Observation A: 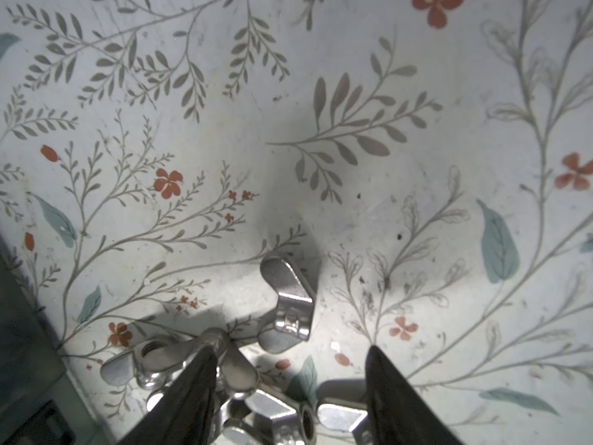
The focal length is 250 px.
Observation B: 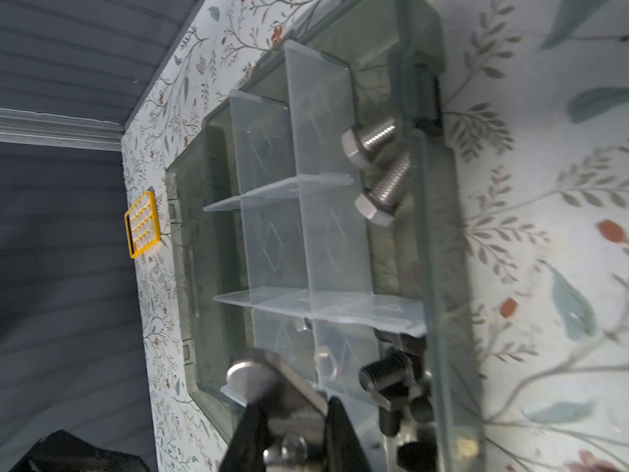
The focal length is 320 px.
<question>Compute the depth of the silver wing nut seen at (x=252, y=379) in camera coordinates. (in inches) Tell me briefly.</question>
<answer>Estimated at 3.1 inches.</answer>
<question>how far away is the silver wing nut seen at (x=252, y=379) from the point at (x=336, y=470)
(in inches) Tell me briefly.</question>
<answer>Just about 1.0 inches.</answer>
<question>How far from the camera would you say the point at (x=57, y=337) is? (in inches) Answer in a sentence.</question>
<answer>The point at (x=57, y=337) sits about 23.9 inches away.</answer>
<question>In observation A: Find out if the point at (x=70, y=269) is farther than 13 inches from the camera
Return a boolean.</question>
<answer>False</answer>
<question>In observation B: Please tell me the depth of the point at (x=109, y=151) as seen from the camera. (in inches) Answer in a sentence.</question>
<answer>It's 27.9 inches away.</answer>
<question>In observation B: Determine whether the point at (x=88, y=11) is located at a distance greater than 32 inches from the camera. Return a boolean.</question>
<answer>False</answer>
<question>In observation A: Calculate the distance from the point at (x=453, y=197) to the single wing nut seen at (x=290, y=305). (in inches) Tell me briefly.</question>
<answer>Estimated: 3.1 inches.</answer>
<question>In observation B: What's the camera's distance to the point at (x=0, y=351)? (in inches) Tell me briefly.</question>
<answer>Roughly 21.6 inches.</answer>
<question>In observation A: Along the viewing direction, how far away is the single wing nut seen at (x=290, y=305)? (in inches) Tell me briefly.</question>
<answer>4.2 inches from the camera.</answer>
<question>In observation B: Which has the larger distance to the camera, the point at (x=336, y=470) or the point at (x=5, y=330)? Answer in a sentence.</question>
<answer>The point at (x=5, y=330) is further away.</answer>
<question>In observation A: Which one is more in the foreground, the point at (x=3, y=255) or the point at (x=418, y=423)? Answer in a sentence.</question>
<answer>The point at (x=418, y=423) is closest.</answer>
